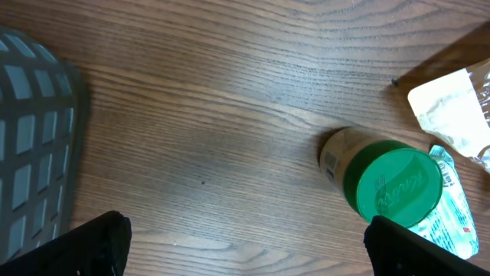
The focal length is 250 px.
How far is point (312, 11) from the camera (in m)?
0.23
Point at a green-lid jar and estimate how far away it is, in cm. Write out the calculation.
Position in the image: (385, 175)
Endpoints: (365, 219), (393, 140)
Apparent size = √((393 − 365)² + (219 − 140)²) = 84 px
Physical size ≈ 6.2 cm
Depth = focal length × physical size ÷ apparent size = 250 × 6.2 ÷ 84 = 18.5 cm
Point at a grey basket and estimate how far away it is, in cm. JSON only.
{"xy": [43, 88], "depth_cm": 15.8}
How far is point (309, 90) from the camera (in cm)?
24.5
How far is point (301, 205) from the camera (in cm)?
27.1
